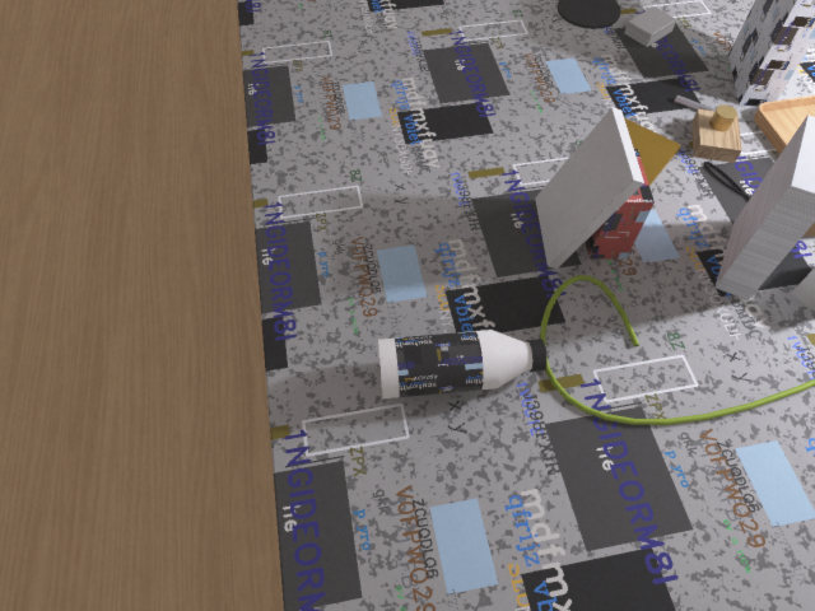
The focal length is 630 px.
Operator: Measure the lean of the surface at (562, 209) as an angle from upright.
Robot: 22°
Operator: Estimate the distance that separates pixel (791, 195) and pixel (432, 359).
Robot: 33.9 centimeters
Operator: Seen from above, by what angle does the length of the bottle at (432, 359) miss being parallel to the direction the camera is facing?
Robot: 83°
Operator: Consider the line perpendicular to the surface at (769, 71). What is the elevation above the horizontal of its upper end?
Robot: 0°
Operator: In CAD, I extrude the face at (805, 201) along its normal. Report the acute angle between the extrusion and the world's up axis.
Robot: 90°
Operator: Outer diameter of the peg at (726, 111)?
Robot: 2.4 centimeters
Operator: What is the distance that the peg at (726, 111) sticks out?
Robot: 2.0 centimeters
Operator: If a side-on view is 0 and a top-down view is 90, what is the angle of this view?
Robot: 57°
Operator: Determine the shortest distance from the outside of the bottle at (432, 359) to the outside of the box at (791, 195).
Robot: 21.4 centimeters
